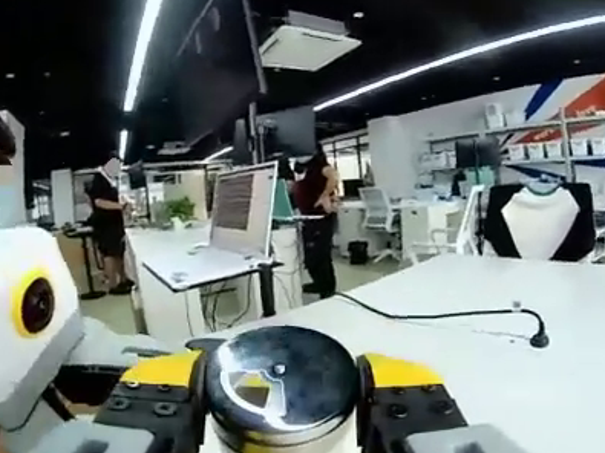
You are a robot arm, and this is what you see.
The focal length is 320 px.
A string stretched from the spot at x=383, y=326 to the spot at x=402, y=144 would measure 573 centimeters.
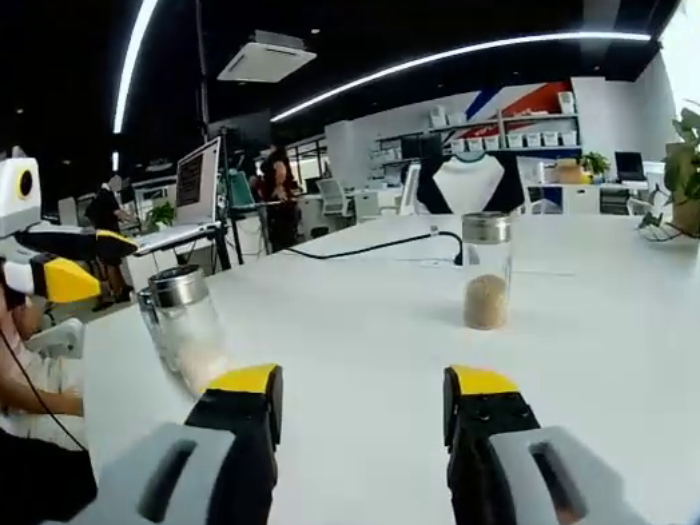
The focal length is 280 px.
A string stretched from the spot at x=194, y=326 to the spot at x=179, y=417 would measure 10 centimeters.
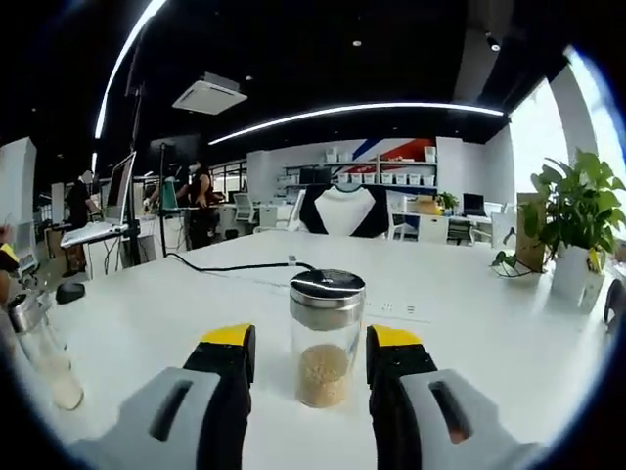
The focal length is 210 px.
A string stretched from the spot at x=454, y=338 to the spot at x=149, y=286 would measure 60 centimeters.
